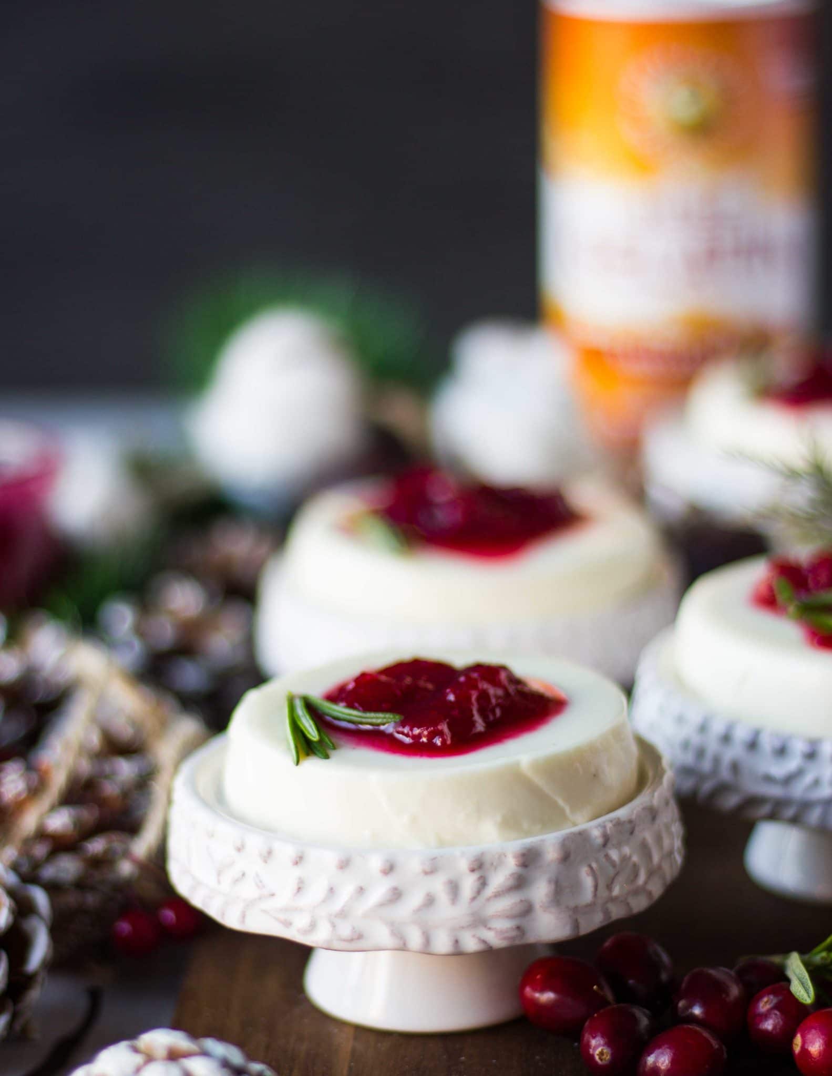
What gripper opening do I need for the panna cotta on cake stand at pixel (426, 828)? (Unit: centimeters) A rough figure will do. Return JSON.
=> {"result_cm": 10}
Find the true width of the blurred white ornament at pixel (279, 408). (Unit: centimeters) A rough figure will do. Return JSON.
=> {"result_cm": 5}
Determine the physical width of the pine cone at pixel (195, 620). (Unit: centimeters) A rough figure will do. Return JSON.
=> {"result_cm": 5}
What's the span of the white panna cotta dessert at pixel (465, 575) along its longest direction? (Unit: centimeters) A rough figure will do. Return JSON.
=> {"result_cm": 10}
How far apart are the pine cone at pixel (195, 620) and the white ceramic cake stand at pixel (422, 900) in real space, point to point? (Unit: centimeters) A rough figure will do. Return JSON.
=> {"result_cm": 19}
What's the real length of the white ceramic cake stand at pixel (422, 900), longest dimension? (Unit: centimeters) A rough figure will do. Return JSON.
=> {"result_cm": 9}
